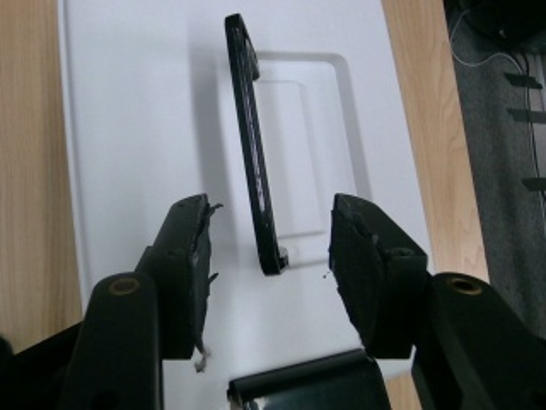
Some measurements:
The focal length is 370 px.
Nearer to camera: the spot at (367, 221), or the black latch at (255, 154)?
the spot at (367, 221)
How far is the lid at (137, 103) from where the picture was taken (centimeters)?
17cm
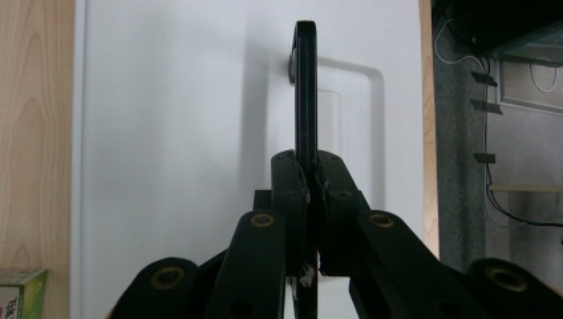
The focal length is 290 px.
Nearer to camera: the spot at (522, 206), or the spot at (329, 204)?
the spot at (329, 204)
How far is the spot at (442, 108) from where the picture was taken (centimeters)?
126cm
